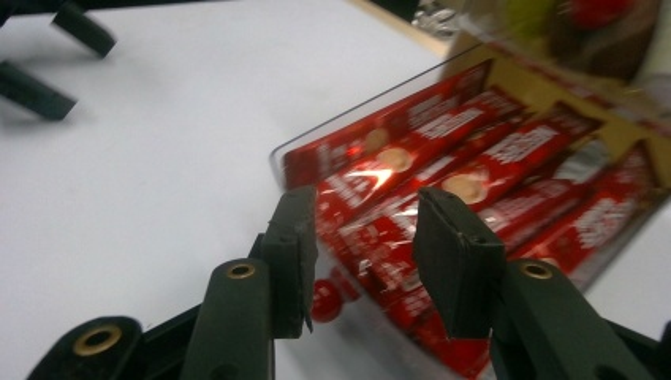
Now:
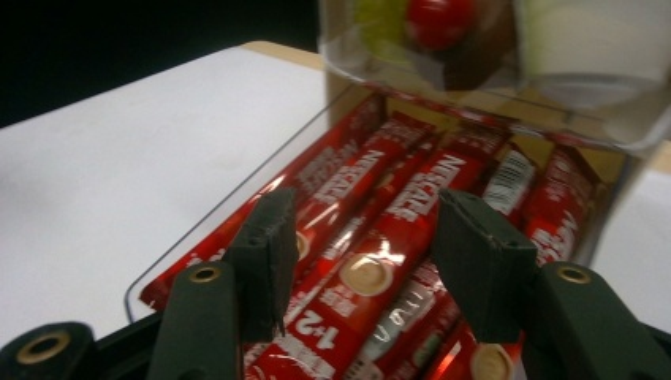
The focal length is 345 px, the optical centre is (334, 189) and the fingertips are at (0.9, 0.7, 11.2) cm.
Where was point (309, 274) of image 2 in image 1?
[405, 185]
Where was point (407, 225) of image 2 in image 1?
[499, 166]
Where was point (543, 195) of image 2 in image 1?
[613, 178]
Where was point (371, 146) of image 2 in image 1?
[470, 105]
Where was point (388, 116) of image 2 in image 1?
[485, 89]
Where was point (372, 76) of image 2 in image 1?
[503, 39]
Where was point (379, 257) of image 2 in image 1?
[474, 181]
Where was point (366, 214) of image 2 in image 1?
[458, 156]
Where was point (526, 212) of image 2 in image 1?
[595, 186]
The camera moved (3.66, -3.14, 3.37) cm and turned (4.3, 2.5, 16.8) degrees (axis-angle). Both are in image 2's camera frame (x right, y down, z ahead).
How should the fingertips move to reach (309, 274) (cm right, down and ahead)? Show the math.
Match in image 1: (405, 185)
Lens distortion: small
With the camera's turn undone = (405, 185) rotated by (-4.3, -2.5, -16.8) degrees = (389, 192)
Shift in y = 192 - 274 = -82 px
Pixels from centre = 192 - 189 = 3 px
Depth = (focal length × move down - pixels from centre × move ahead) / shift = (345 × (-3.14) - 3 × 3.37) / (-82) = (-1083.3 - 10.11) / (-82) = -1093.41 / (-82) = 13.3 cm
Right of the camera = (x - centre x) × depth / focal length = (309 - 334) × 13.3 / 345 = -1.0 cm
Down from the camera = (y - centre y) × depth / focal length = (274 - 189) × 13.3 / 345 = 3.3 cm
From the fingertips = (right, down, depth) - fingertips = (-1.0, 3.3, 13.3) - (0.9, 0.7, 11.2) = (-1.9, 2.6, 2.1) cm
Between the fingers? no
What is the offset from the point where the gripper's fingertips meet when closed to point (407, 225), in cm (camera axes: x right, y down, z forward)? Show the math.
Match in image 1: (499, 166)
Lens distortion: small
With the camera's turn undone = (499, 166) rotated by (-4.3, -2.5, -16.8) degrees = (470, 148)
Shift in y = 148 - 225 = -77 px
Pixels from centre = 148 - 189 = -41 px
Depth = (focal length × move down - pixels from centre × move ahead) / shift = (345 × (-3.14) - (-41) × 3.37) / (-77) = (-1083.3 - (-138.17)) / (-77) = -945.13 / (-77) = 12.3 cm
Right of the camera = (x - centre x) × depth / focal length = (407 - 334) × 12.3 / 345 = 2.6 cm
Down from the camera = (y - centre y) × depth / focal length = (225 - 189) × 12.3 / 345 = 1.3 cm
From the fingertips = (right, down, depth) - fingertips = (2.6, 1.3, 12.3) - (0.9, 0.7, 11.2) = (1.7, 0.6, 1.1) cm
Between the fingers? maybe
